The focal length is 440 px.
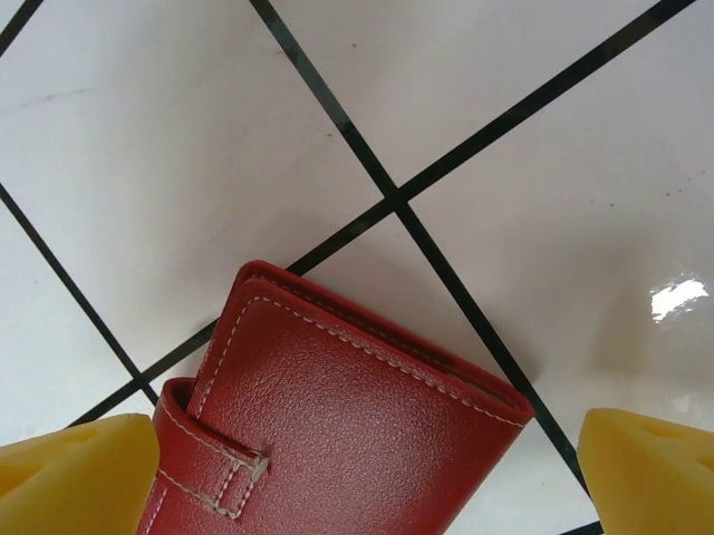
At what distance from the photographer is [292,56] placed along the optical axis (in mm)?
105

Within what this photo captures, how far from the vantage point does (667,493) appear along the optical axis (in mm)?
67

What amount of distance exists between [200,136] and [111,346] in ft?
0.243

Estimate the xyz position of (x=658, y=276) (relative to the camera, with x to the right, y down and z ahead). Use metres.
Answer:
(0.068, 0.001, 0.098)

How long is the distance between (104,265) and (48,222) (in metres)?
0.023

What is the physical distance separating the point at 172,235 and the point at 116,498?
0.228 feet

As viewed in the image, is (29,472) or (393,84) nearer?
(29,472)

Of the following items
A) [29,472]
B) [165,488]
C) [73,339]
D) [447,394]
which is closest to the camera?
[29,472]

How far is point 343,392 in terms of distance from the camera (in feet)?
0.344

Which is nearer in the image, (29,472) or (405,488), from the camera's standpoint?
(29,472)

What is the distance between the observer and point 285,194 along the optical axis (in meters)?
0.114

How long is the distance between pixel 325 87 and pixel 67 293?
105mm

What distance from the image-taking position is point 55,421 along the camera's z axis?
0.154 m

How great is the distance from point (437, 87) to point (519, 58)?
1.8 cm

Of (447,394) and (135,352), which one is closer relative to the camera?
(447,394)

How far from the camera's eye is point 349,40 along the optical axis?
4.00 inches

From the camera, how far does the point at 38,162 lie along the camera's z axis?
130mm

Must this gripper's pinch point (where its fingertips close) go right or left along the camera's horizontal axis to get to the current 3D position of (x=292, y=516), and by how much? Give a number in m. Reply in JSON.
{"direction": "left", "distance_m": 0.019}

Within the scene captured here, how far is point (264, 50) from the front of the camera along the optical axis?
10.7 centimetres

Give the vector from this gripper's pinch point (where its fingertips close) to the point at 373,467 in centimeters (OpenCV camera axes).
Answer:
(0.2, 1.3, 1.4)

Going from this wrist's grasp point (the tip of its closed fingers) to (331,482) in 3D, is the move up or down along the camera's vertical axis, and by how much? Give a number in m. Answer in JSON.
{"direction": "down", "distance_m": 0.019}

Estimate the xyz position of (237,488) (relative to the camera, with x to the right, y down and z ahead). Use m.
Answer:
(-0.032, 0.057, 0.116)

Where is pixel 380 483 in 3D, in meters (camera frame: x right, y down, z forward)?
(0.006, 0.052, 0.108)

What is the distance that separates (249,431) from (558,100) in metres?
0.107

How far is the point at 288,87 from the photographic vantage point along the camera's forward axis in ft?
0.353

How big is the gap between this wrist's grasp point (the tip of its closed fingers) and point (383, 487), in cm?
2.5

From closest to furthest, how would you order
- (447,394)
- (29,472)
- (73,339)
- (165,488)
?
1. (29,472)
2. (447,394)
3. (165,488)
4. (73,339)
